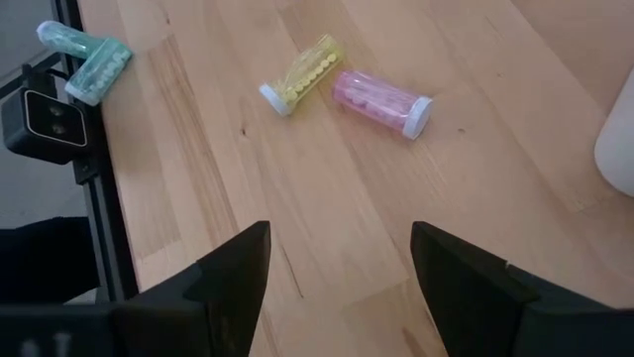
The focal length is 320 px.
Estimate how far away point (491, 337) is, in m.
0.07
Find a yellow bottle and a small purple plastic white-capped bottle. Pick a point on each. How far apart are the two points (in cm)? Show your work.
Yellow bottle: at (284, 90), depth ~ 22.5 cm
Small purple plastic white-capped bottle: at (397, 108), depth ~ 19.8 cm
Offset across the image ~ 7.4 cm
Depth offset = 22.5 - 19.8 = 2.7 cm
Distance = sqrt(offset across the image**2 + depth offset**2) = sqrt(7.4**2 + 2.7**2) = 7.9 cm
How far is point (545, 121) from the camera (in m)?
0.19
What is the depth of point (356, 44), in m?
0.24
